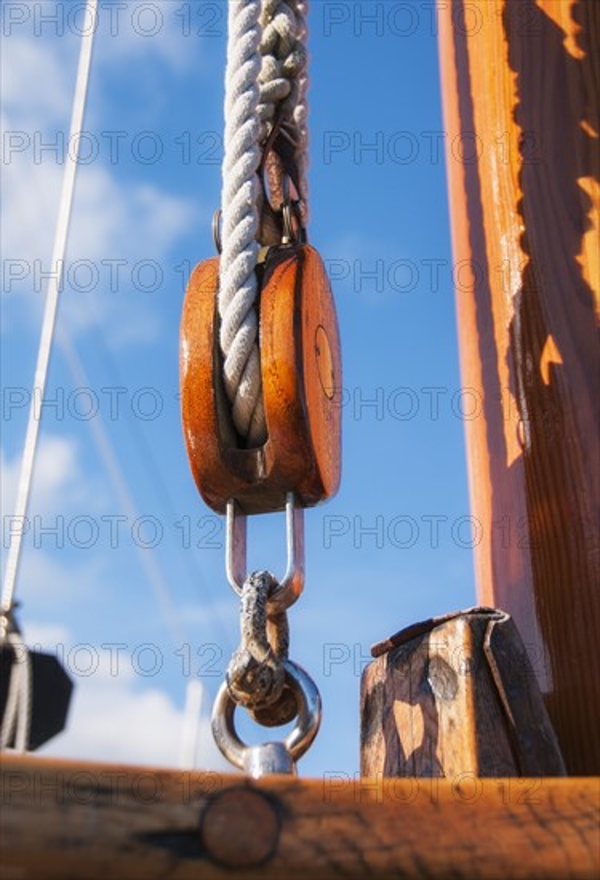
How big is the wooden pulley block located at (x=282, y=388) along its longest side?
(a) 24.6 cm (b) 15.3 cm
=> b
How wide do my fingers need to spread to hold the metal ring located at (x=293, y=736)?
(a) 12.8 cm (b) 27.7 cm (c) 5.9 cm (d) 59.9 cm
=> c
how big is the rope knot located at (x=261, y=656) lengthwise
(a) 35.4 cm (b) 8.1 cm (c) 17.0 cm (d) 3.9 cm
=> b
Any idea how far the metal ring located at (x=293, y=736) is from the wooden post located at (x=455, y=703)?
(a) 10.7 cm (b) 19.4 cm
=> a
Width of the rope knot located at (x=261, y=656) please.
(a) 5.4 cm (b) 2.9 cm
=> b
Looking at the wooden post located at (x=455, y=703), how wide is it?
(a) 2.4 cm (b) 5.0 cm (c) 1.1 cm (d) 10.5 cm
=> d
Before I do anything, I need to know how wide the wooden pulley block located at (x=282, y=388) is.
(a) 5.6 cm (b) 9.0 cm (c) 3.5 cm (d) 2.1 cm
=> b
How long would a straight line from the wooden pulley block located at (x=282, y=388) to the rope knot located at (x=261, y=656) be?
(a) 4.4 cm (b) 8.2 cm (c) 15.4 cm
=> c
